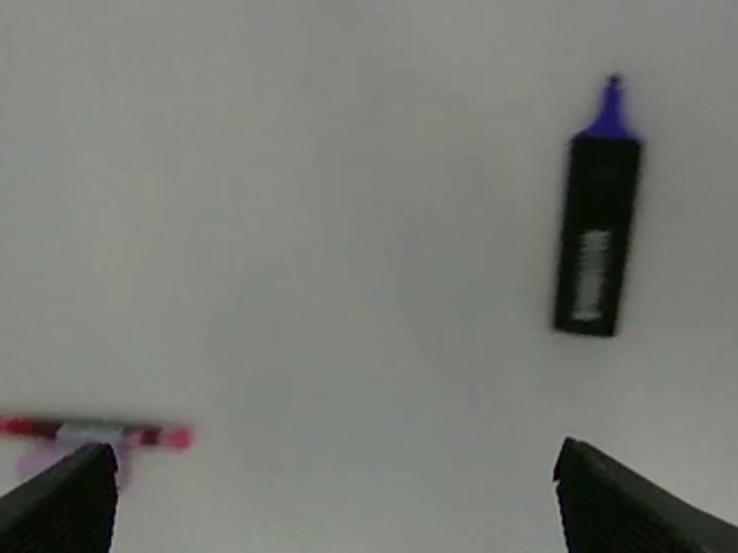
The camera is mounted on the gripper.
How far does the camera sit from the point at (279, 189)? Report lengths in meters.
0.360 meters
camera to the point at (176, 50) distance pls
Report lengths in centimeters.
38.4 centimeters
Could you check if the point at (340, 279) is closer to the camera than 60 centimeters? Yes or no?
Yes
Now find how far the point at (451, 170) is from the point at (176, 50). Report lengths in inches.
5.5 inches
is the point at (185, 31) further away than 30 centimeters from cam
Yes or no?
Yes
